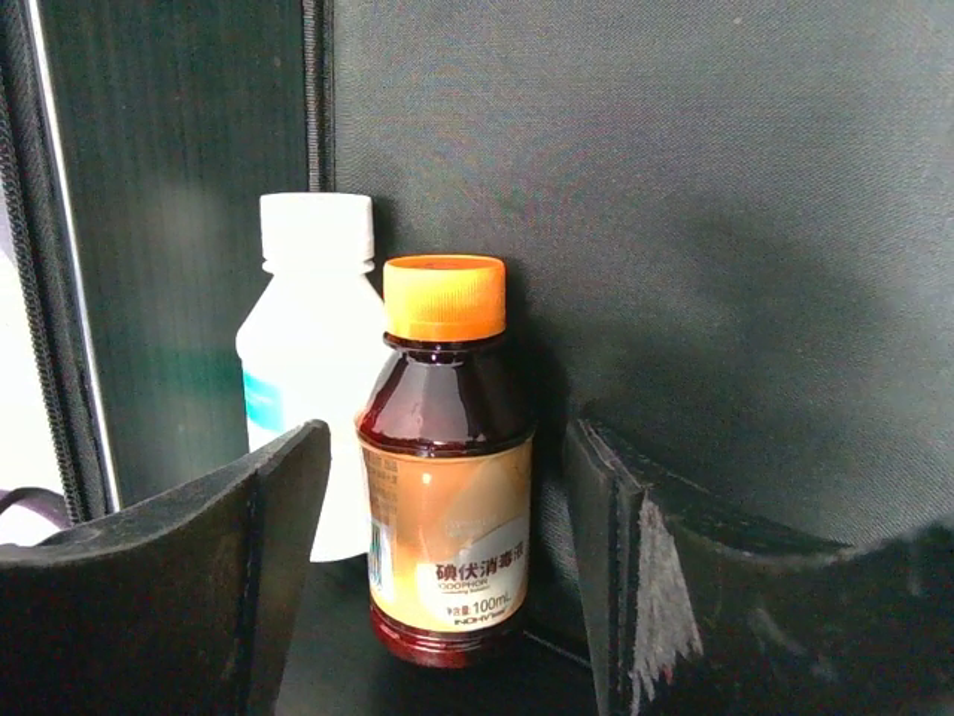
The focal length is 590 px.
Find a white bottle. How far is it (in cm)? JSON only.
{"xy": [306, 358], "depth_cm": 14.8}
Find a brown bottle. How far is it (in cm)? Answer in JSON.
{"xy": [444, 506], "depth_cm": 13.0}
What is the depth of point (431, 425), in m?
0.128
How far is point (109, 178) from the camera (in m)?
0.130
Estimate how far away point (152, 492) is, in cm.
15.5
